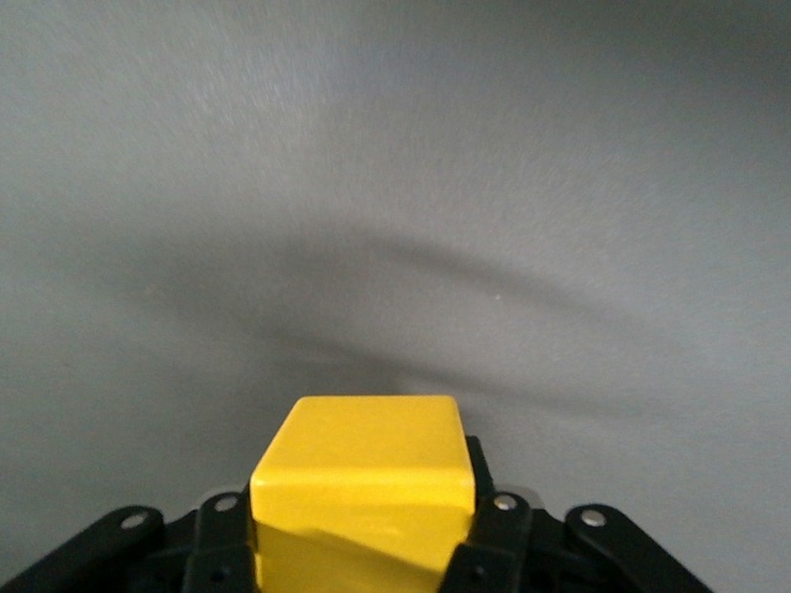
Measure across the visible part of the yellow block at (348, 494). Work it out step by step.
Physical size ~ 5.1 cm
Opposite edges: (251, 494), (473, 494)
Size in the image = 473 - 251 = 222 px
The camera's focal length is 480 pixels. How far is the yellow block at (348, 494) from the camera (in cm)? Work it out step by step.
Depth = focal length * physical size / size in the image = 480 * 5.1 / 222 = 11.0 cm
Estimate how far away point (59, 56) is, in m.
0.181
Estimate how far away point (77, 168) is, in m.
0.188
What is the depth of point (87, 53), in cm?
18.0
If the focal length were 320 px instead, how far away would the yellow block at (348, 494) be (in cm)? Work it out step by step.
Depth = focal length * physical size / size in the image = 320 * 5.1 / 222 = 7.4 cm
